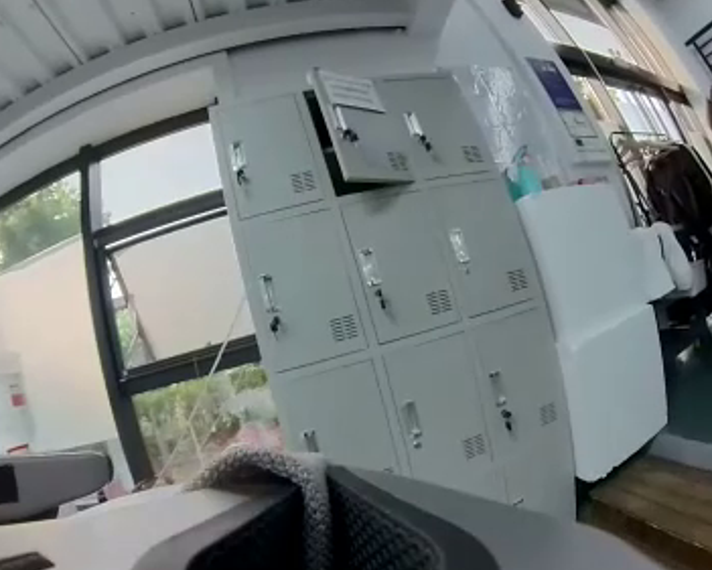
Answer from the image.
Now find how far point <104, 220> is from point <161, 447>.
[1] 245cm
[2] 137cm
2

Along the viewing direction, how far away is point <102, 412>?
[1] 431cm
[2] 125cm
[3] 799cm
[4] 232cm
2

Which sits further from the lens, point <104, 220> or point <260, 199>?
[1] point <104, 220>
[2] point <260, 199>
1

What's the 3D distance point <248, 327> to point <102, 412>?
[1] 193cm
[2] 96cm
2

What is the depth value of point <457, 270>?
[1] 92cm
[2] 431cm
[3] 935cm
[4] 199cm
1

Between point <260, 199> and point <457, 270>, what's the distance?
[1] 36cm
[2] 63cm
2

Give me the range from the camera to point <248, 327>.
[1] 221cm
[2] 151cm
[3] 478cm
[4] 325cm
2

Looking at this photo, what's the depth of point <189, 414>?
[1] 137cm
[2] 90cm
[3] 208cm
[4] 60cm
1

